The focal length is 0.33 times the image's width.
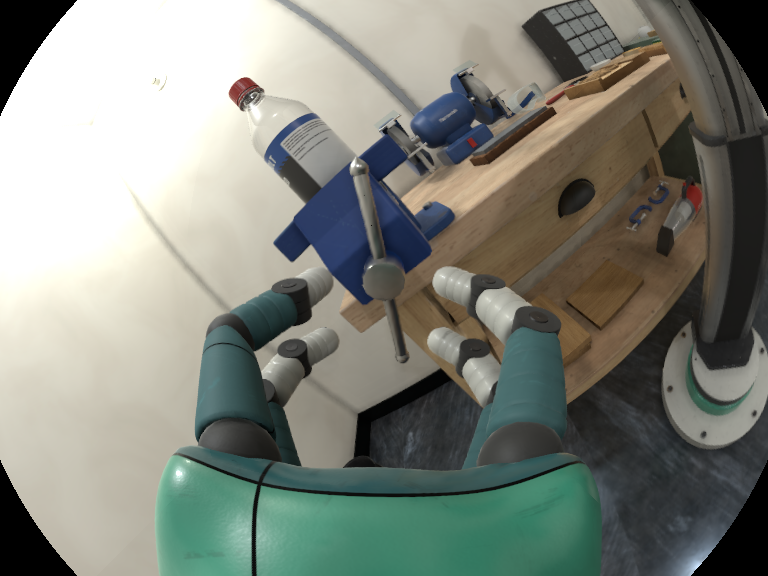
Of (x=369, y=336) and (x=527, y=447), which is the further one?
(x=369, y=336)

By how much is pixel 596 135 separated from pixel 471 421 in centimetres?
111.3

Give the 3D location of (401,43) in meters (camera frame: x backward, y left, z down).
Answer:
(-0.623, -0.064, -0.900)

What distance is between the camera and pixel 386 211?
7.16 inches

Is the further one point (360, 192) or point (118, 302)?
point (118, 302)

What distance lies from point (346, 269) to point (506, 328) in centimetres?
14.0

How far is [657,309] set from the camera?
44.5 centimetres

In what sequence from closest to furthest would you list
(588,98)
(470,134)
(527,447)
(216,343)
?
(527,447)
(216,343)
(588,98)
(470,134)

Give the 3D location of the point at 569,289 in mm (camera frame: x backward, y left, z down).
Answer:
(-803, -721, 6)

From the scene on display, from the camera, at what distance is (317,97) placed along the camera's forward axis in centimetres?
72.1

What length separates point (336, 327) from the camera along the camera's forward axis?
1.13 m

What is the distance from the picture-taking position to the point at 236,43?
1.865 feet

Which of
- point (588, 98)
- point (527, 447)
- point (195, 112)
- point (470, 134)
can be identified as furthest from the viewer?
point (195, 112)

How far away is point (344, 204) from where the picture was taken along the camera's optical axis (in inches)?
7.49

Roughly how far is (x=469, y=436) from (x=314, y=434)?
2.358 feet

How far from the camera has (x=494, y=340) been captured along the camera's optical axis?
93.4 cm

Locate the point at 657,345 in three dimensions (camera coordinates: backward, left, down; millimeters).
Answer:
(-525, -1016, 214)

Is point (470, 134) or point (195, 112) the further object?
point (195, 112)

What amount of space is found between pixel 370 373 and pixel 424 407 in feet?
1.15

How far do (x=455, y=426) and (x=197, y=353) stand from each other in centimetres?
116.9

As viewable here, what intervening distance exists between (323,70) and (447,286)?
1.00 meters

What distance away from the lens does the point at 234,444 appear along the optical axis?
0.116 ft

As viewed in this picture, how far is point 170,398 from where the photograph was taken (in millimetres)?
605
